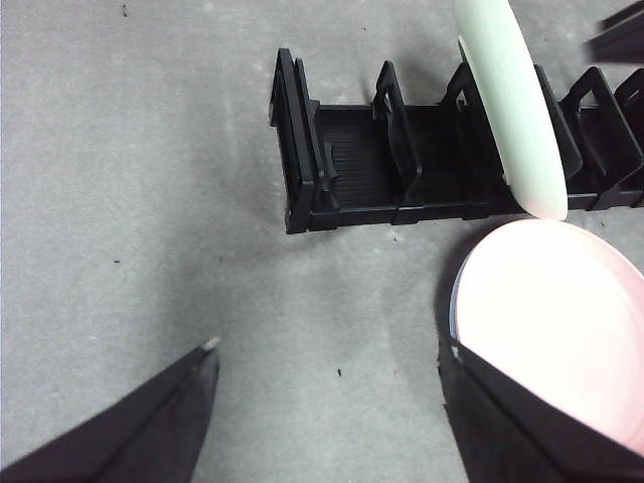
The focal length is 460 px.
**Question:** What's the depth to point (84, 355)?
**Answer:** 0.305 m or so.

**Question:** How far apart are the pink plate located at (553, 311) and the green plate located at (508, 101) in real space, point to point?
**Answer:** Around 0.198 m, point to point.

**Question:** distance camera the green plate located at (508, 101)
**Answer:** It's roughly 0.285 m from the lens.

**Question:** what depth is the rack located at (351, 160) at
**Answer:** It's roughly 0.406 m from the lens.

